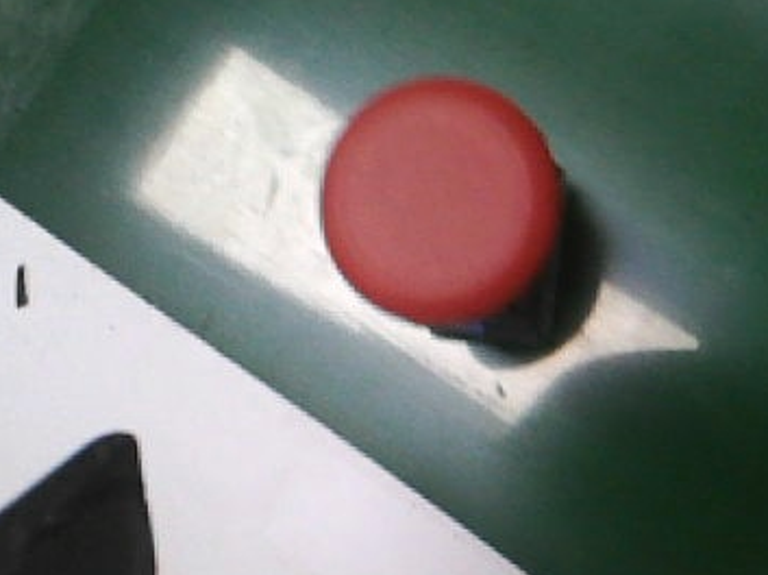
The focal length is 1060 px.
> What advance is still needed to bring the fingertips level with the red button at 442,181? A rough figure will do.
2 in
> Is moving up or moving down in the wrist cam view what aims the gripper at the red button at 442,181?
up
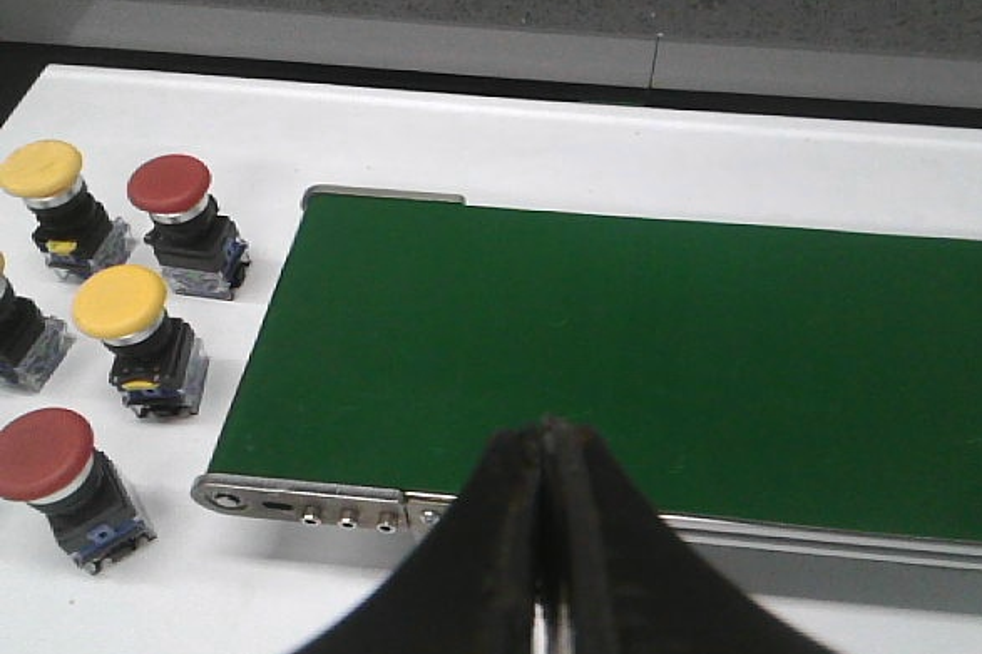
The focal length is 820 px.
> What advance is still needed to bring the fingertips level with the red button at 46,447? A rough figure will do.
7 in
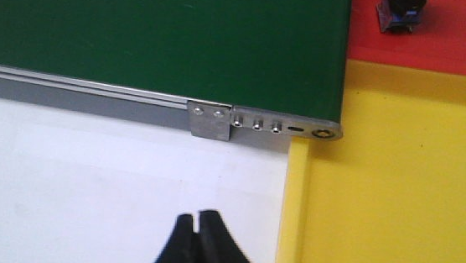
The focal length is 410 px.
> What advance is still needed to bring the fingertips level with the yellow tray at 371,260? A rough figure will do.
6 in
